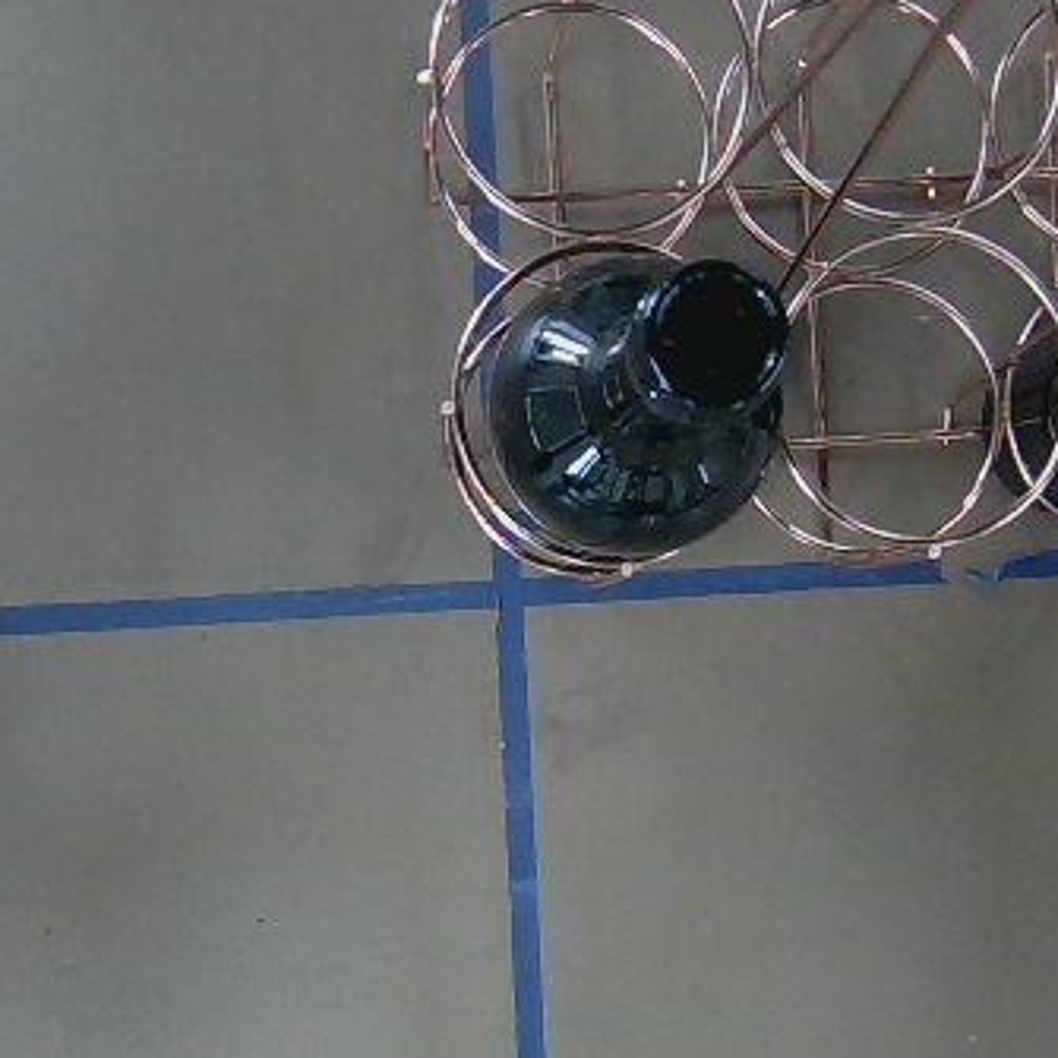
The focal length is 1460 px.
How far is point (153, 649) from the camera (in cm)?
50.6
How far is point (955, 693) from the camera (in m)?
0.525
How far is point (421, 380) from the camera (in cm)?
50.6
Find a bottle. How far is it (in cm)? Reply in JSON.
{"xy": [617, 465], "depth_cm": 32.9}
